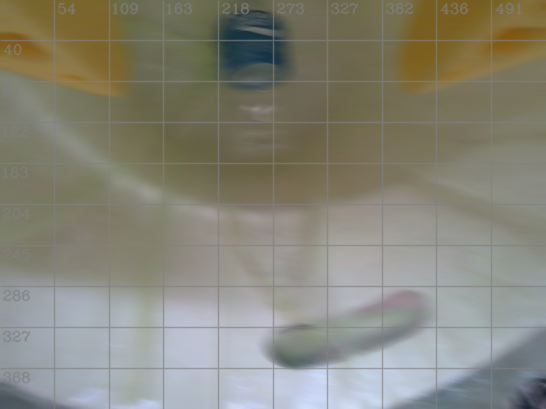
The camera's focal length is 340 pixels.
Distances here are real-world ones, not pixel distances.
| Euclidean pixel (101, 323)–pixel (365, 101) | 198 mm |
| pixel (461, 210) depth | 185 mm |
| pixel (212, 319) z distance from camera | 176 mm |
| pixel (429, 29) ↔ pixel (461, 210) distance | 135 mm |
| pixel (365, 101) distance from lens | 225 mm |
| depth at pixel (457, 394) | 145 mm |
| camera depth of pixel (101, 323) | 139 mm |
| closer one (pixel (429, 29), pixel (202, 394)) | pixel (429, 29) |
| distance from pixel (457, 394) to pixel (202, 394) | 110 mm |
